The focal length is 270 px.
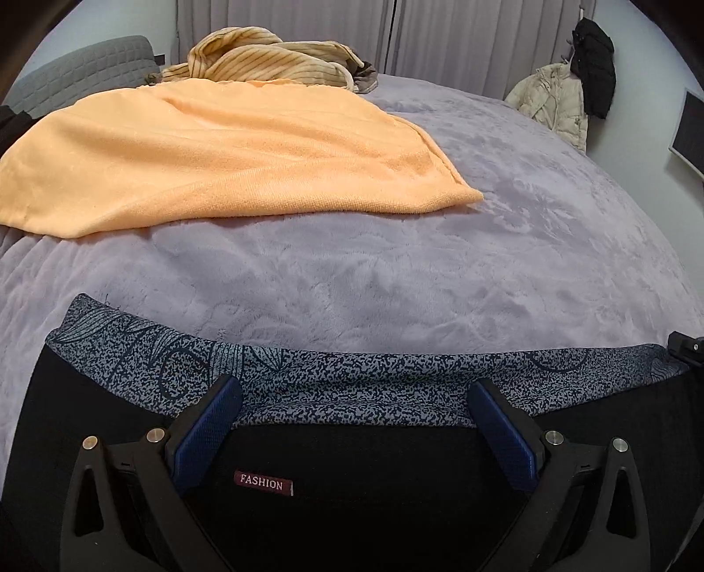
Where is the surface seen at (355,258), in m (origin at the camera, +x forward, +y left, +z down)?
(0.156, -0.001, -0.025)

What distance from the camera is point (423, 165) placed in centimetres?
21.8

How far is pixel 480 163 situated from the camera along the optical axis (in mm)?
261

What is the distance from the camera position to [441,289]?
147 mm

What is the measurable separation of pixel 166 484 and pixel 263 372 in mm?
64

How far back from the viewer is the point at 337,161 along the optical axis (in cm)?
20.7

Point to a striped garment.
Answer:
(264, 57)

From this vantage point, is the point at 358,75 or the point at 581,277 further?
the point at 358,75

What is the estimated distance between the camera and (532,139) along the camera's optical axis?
0.48 metres

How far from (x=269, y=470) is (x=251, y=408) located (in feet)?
0.09

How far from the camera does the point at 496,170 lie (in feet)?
0.84

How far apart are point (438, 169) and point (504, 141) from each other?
0.25m

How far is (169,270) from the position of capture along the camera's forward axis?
14.2 centimetres

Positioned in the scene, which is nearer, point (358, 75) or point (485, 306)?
point (485, 306)

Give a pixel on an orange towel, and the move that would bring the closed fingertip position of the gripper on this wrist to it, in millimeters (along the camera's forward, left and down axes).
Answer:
(211, 167), offset (57, 120, -147)

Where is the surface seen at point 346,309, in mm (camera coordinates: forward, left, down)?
(135, 3, 5)

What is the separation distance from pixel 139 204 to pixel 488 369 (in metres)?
0.26

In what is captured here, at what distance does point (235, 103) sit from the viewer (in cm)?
29.7

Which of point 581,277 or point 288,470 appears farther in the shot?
point 581,277

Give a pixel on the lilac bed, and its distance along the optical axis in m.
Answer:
[440, 273], 0.156 m

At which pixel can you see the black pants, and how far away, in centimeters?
(352, 493), 7.9 centimeters
